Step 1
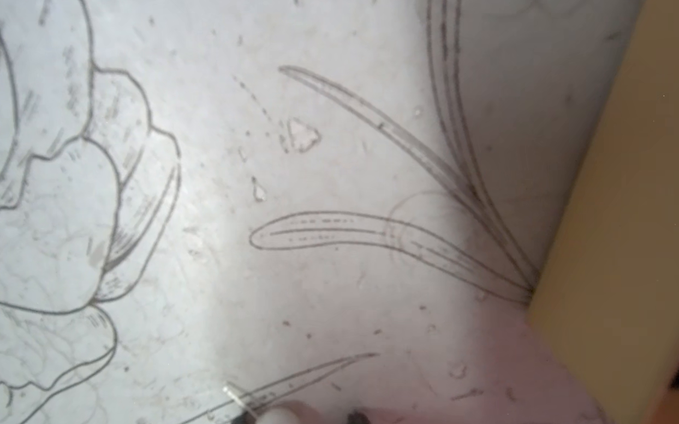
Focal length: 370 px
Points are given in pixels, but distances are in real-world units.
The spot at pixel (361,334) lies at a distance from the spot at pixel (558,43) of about 6.8 cm.
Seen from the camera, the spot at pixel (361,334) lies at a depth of 8.8 cm.
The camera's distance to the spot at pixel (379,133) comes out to 7.6 cm.
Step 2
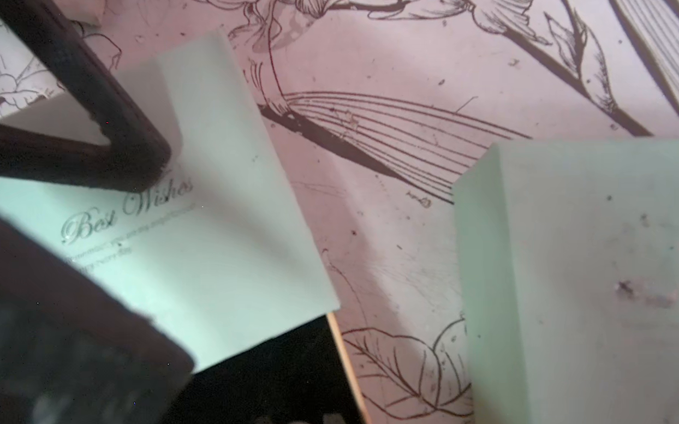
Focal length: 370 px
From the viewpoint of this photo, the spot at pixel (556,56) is 16.8 cm away.
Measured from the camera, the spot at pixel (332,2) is 16.7 cm away.
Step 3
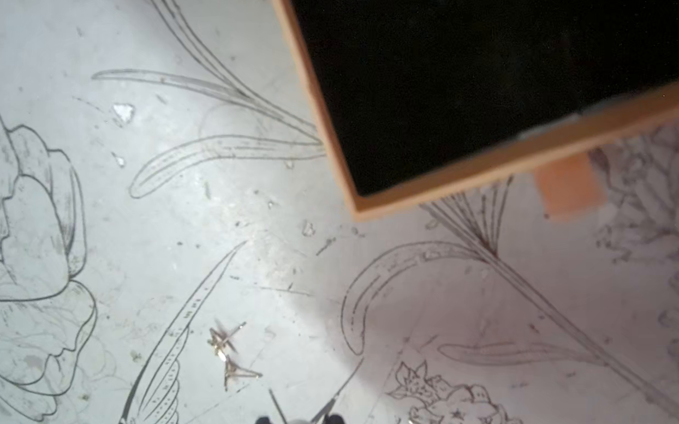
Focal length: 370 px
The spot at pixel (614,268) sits 11.0 cm from the camera.
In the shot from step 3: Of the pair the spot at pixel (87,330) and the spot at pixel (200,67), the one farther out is the spot at pixel (87,330).
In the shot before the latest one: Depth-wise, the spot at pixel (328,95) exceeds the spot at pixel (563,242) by 4.6 cm.
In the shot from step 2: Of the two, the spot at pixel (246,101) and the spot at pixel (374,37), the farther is the spot at pixel (374,37).
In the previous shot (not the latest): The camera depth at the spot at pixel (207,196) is 10.4 cm.
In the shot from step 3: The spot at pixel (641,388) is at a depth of 11.9 cm.
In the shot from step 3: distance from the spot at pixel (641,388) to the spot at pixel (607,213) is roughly 5.4 cm
